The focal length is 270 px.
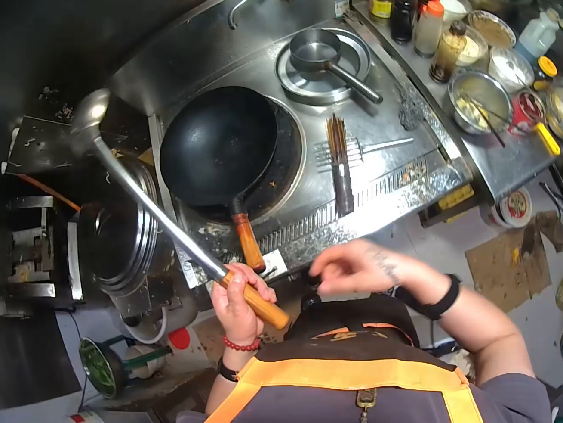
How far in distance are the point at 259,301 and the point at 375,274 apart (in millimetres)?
163

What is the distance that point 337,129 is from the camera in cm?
69.7

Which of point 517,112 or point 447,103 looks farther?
point 447,103

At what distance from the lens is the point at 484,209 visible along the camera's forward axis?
3.919 ft

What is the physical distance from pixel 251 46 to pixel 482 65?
2.734 feet

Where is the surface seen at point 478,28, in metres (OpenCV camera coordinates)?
(0.625, -0.612, 0.529)

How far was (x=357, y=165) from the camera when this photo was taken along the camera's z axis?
0.725 metres

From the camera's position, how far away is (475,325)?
263 mm

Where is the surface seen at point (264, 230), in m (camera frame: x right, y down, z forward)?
(-0.049, 0.055, 0.752)

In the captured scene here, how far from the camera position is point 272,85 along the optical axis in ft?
2.820

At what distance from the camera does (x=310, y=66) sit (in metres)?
0.731

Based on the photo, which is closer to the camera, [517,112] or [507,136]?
[517,112]

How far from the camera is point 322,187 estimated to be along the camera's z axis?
0.732 meters

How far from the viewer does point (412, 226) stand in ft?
4.454

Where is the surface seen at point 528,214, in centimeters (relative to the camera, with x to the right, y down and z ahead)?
(130.7, 2.9, 95.6)

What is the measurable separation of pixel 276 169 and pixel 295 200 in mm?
110

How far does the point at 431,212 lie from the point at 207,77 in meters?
1.168

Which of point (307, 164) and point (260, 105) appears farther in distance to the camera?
point (307, 164)

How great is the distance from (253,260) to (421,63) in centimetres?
73.6

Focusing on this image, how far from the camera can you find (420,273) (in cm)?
30.0

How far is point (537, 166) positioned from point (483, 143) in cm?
21.0
